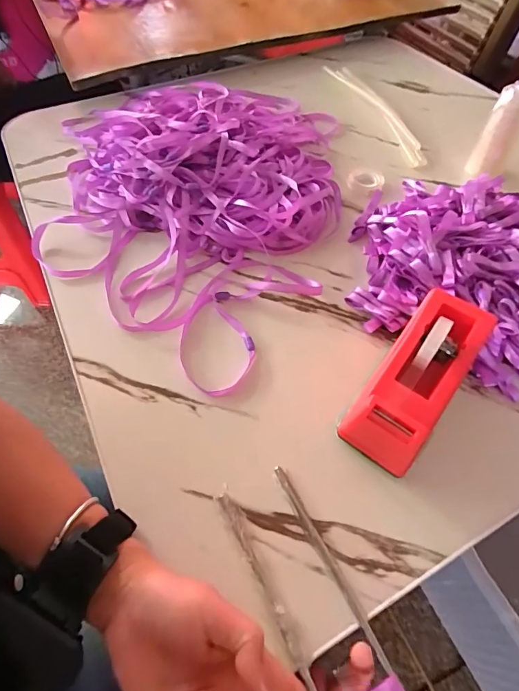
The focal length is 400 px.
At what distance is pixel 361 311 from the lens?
43.3 cm

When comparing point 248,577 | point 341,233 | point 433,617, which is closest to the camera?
point 248,577

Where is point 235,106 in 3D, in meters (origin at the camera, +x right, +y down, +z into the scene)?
(-0.037, -0.373, 0.589)

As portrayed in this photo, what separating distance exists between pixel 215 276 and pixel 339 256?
0.493 feet

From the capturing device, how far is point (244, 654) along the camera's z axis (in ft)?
0.815

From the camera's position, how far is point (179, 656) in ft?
0.839

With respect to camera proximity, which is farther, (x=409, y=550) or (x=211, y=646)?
(x=409, y=550)

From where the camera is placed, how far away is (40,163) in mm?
553

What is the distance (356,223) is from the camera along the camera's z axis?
497mm

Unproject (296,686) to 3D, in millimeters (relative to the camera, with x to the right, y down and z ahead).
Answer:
(21, 208, 274)

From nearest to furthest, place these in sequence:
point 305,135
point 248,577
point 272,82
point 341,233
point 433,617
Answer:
point 248,577
point 341,233
point 305,135
point 272,82
point 433,617

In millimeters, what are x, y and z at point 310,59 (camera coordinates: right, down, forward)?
(101, -579, 767)

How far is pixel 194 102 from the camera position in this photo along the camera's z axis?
1.925 feet

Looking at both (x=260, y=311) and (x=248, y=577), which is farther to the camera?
(x=260, y=311)

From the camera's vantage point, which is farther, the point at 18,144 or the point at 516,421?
the point at 18,144

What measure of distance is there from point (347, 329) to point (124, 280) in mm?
247

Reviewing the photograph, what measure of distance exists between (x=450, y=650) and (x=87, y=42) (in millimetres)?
1486

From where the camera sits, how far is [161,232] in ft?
1.581

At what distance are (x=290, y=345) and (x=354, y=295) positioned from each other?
9.2cm

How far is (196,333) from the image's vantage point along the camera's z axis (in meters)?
0.409

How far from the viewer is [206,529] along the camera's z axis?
0.320 meters

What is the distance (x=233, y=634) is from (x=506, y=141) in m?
0.619

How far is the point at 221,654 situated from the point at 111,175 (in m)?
0.483
